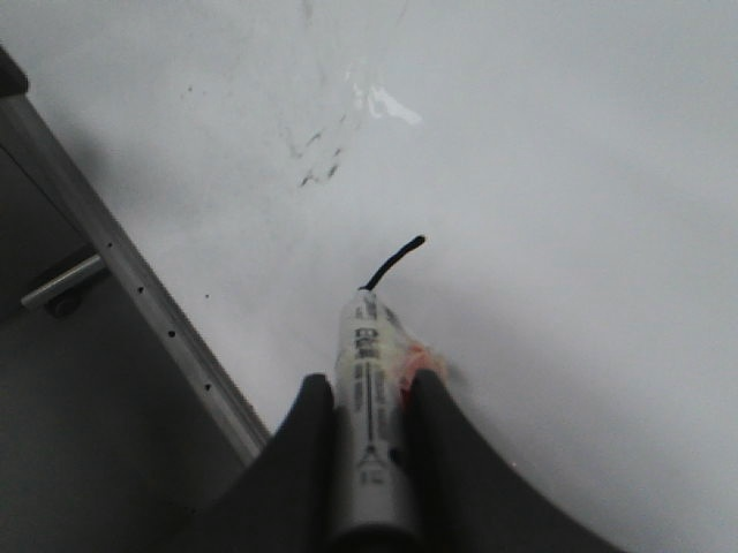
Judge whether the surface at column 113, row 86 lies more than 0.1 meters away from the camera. yes
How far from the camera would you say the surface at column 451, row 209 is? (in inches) Maybe 7.2 inches.
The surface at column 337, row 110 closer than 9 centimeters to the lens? no
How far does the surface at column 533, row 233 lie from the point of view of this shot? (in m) That's 0.168 meters.
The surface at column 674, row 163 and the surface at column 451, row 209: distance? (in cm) roughly 6.4 centimeters
